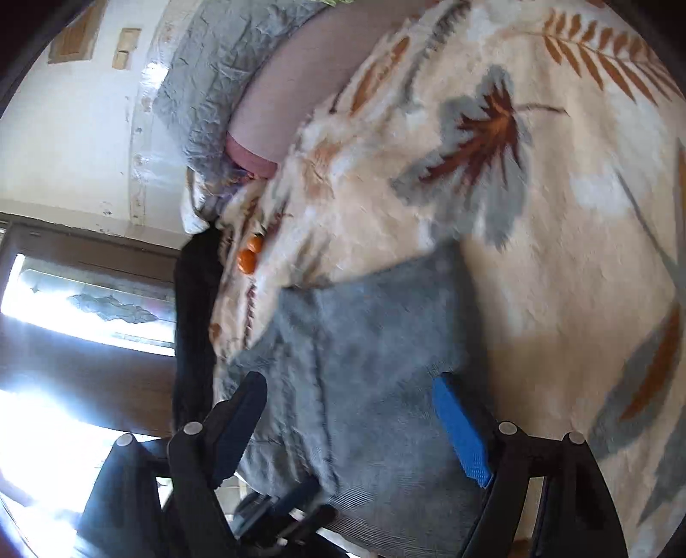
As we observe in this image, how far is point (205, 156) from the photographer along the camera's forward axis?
571 mm

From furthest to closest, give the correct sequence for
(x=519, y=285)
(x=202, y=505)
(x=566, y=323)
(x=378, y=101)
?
(x=378, y=101)
(x=519, y=285)
(x=566, y=323)
(x=202, y=505)

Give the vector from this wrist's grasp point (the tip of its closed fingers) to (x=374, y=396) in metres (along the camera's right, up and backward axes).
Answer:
(0.015, -0.021, -0.026)

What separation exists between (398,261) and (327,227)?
0.13 meters

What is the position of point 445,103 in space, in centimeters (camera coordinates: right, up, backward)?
(8.4, 16.9, -16.6)

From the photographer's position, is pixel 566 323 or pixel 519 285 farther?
pixel 519 285

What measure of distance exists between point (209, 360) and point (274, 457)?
0.53m

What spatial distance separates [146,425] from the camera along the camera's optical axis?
32.70 inches

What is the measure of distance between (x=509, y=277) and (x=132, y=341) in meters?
1.43

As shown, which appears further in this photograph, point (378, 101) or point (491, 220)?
point (378, 101)

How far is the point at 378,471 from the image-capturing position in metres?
0.14

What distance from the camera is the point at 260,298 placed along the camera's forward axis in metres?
0.44

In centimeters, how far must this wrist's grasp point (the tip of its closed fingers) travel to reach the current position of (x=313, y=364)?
8.6

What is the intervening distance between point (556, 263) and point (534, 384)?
5.8 centimetres

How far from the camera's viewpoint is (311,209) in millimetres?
338

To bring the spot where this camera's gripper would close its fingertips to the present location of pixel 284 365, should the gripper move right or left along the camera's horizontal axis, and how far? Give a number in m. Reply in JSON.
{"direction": "left", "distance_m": 0.061}

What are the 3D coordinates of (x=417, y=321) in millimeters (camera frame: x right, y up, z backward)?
(38, -10, -141)

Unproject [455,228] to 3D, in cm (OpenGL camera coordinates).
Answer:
(6.9, 4.7, -15.4)

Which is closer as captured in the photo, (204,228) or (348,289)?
(348,289)

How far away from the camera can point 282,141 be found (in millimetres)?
535

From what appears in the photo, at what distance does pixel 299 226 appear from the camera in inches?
14.10

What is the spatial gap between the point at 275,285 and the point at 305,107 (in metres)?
0.40

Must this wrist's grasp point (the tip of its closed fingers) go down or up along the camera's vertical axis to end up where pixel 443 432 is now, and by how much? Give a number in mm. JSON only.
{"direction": "down", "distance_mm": 26}

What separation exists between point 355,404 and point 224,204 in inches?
31.20

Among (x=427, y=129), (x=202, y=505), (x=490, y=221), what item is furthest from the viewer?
(x=427, y=129)

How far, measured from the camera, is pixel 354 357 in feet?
0.58

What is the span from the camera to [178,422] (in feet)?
1.90
